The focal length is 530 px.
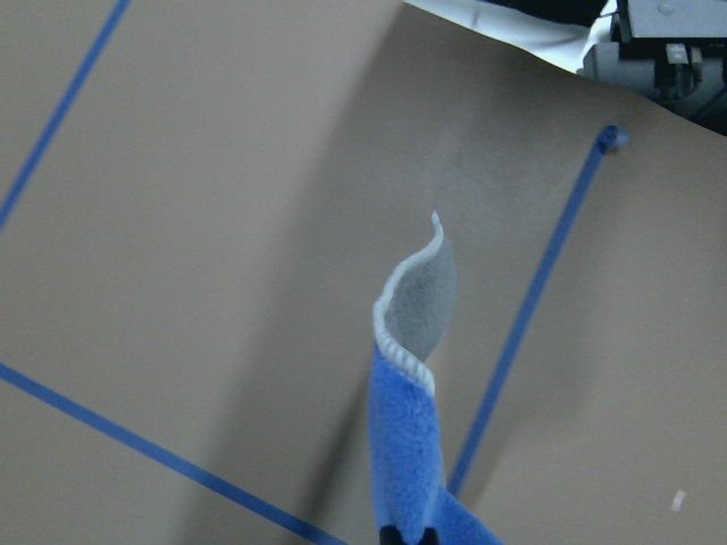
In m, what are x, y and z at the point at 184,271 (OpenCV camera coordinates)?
(-0.137, 0.001, 0.400)

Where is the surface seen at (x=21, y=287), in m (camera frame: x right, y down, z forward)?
(-0.264, 0.013, 0.402)

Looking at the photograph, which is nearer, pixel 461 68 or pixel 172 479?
pixel 172 479

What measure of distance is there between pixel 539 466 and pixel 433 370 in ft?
0.326

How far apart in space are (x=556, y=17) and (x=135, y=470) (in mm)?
467

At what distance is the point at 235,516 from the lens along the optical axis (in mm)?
374

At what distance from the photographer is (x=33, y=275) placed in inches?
15.87

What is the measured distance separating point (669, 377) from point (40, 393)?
462 millimetres

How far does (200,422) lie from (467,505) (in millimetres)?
200

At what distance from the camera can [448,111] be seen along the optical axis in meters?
0.410

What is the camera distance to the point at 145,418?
385mm

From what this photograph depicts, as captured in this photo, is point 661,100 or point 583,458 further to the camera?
point 661,100

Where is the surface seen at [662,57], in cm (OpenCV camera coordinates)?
(21.6, -15.5, 38.0)

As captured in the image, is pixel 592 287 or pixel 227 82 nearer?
pixel 592 287

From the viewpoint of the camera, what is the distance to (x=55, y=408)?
0.389 metres

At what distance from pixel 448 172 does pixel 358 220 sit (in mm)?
79

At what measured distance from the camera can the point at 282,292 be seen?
395 millimetres

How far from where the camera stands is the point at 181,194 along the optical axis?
0.408 m

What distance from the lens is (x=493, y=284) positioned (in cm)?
39.1

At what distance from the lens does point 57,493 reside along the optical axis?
380mm

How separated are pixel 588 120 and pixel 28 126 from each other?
17.42 inches
